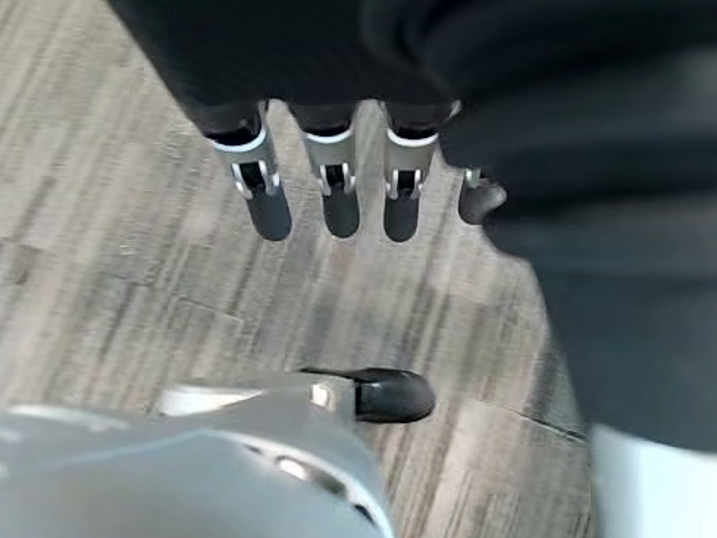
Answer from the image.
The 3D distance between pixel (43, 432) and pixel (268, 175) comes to 12.1 cm.
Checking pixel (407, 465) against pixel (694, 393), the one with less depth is pixel (694, 393).
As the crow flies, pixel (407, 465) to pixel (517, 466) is 14.3 cm.
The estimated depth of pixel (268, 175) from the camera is 15.7 cm.
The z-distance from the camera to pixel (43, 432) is 16.0 cm.
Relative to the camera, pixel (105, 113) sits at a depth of 66.2 cm.
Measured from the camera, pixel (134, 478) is 12.6 cm away.
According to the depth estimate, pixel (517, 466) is 57.4 cm from the camera.
